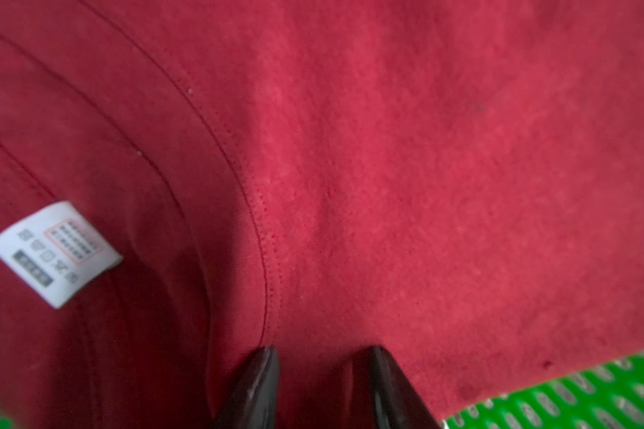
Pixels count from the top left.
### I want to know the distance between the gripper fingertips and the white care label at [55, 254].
about 97 mm

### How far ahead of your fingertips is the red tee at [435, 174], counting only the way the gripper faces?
about 18 mm

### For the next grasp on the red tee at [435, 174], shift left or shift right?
right

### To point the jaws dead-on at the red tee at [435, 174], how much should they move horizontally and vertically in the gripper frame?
right by 37 mm, then up by 62 mm

